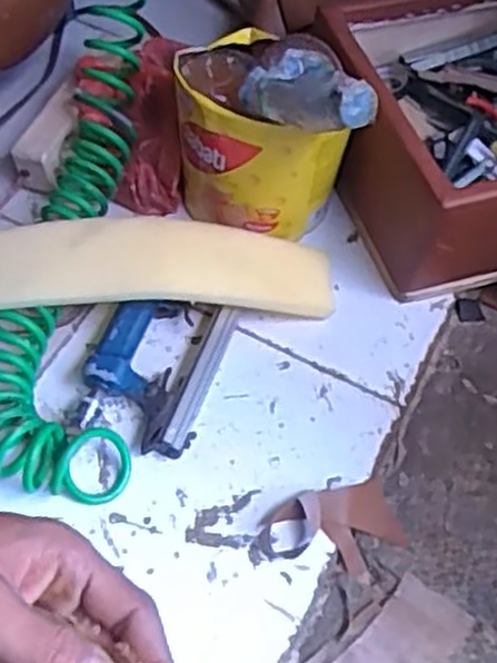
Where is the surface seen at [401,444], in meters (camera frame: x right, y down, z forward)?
(0.131, 0.097, 0.727)

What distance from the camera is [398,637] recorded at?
2.082 feet

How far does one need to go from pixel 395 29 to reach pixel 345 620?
575 mm

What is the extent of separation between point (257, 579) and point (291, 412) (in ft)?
0.48

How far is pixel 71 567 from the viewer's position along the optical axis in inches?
13.25

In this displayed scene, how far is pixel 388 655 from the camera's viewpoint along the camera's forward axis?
62.5 centimetres

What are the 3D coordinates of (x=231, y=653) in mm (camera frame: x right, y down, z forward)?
(-14, 234, 608)

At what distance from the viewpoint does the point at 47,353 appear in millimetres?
725

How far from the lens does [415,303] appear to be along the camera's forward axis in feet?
2.59

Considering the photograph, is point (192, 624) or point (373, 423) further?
point (373, 423)

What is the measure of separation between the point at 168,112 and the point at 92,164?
0.10 m

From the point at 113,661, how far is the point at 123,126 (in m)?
0.58

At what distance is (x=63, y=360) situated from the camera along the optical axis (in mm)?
728

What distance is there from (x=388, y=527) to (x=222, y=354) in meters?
0.20

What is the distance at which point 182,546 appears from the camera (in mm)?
650

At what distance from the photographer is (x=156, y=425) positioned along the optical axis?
678 mm

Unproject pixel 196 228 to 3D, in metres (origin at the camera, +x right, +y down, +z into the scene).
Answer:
(-0.048, -0.092, 0.730)

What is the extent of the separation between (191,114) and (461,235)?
0.26 meters

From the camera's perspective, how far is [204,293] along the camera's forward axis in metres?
0.70
